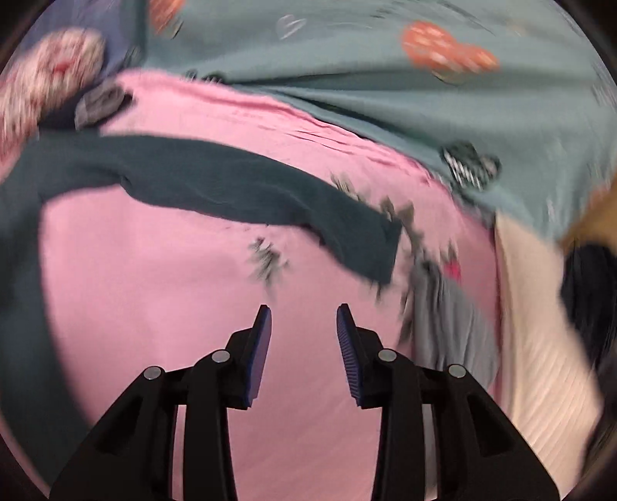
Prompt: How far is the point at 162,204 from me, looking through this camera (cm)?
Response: about 19.6 cm

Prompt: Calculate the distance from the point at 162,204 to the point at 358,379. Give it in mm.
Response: about 219 mm

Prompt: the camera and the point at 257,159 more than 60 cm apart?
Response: no

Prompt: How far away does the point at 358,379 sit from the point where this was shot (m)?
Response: about 0.071 m

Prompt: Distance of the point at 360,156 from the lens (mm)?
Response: about 327 mm

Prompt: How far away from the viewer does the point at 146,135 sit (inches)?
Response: about 8.9 in

